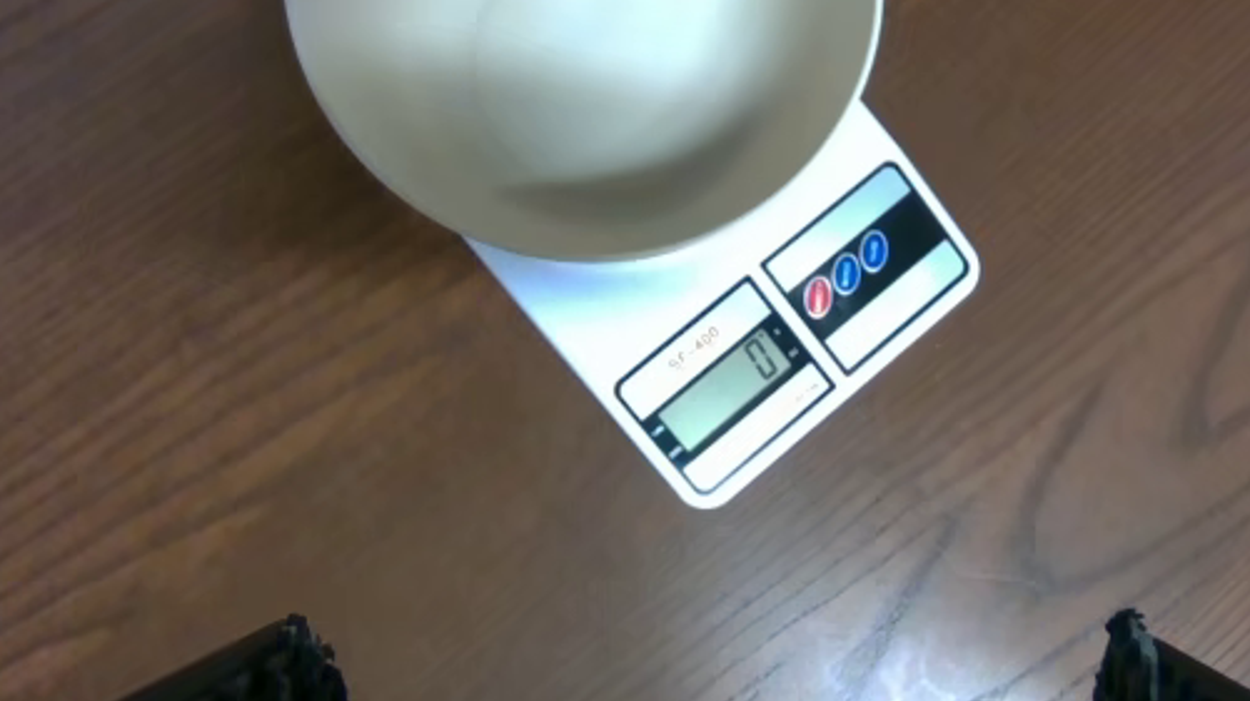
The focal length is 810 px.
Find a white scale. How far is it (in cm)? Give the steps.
Position in the image: (724, 338)
Opposite edges: (587, 383), (886, 133)
Size in the image = √((886 − 587)² + (383 − 133)²) = 390 px
Real size ≈ 15.1 cm
Distance from the camera = focal length × real size ÷ size in the image = 810 × 15.1 ÷ 390 = 31.4 cm
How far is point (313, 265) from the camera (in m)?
0.315
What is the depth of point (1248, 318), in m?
0.350
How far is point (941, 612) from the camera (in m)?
0.332
